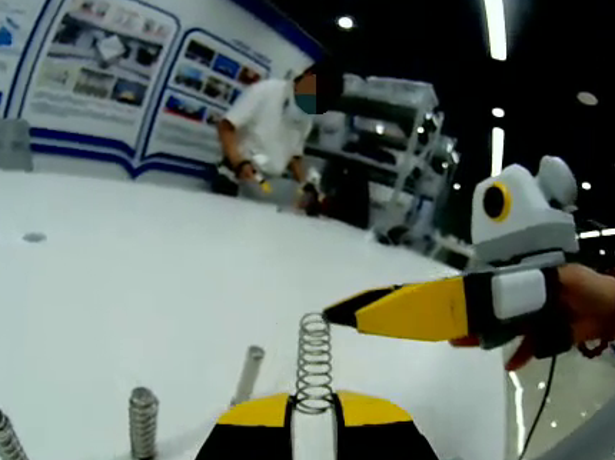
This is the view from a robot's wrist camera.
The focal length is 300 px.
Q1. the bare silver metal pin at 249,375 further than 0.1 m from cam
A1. Yes

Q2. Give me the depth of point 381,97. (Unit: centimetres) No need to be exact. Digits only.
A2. 236

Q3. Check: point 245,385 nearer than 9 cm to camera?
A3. No

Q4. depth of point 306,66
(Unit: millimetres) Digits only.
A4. 2974

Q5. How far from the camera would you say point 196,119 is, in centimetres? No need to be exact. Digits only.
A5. 225

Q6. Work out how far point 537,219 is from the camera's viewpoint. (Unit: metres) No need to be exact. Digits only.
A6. 0.15

